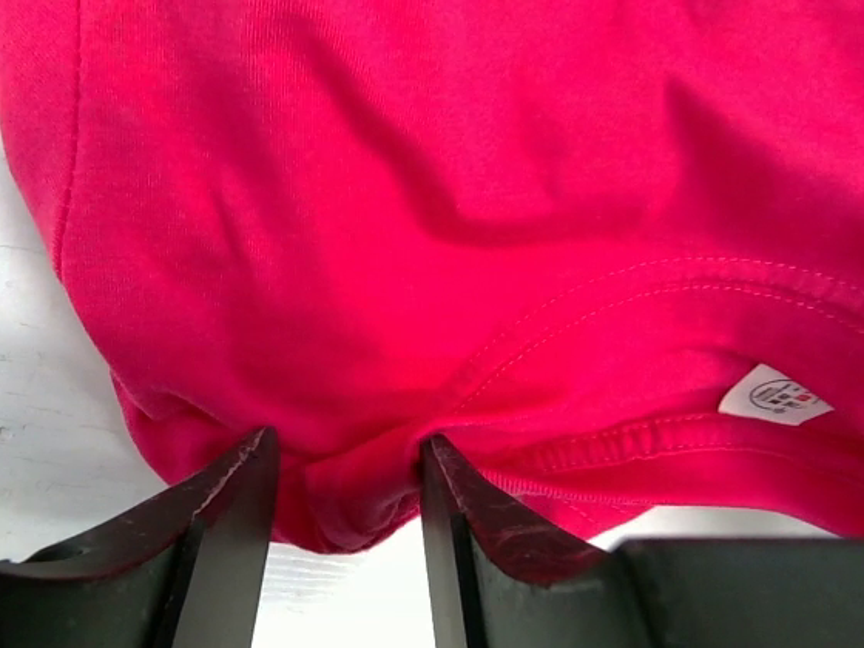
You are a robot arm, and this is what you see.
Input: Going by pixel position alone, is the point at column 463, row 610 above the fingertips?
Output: No
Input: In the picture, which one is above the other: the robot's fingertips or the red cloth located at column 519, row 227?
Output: The red cloth located at column 519, row 227
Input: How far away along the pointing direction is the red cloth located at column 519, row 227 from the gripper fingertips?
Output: About 28 mm
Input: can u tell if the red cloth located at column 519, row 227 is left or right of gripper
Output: Right
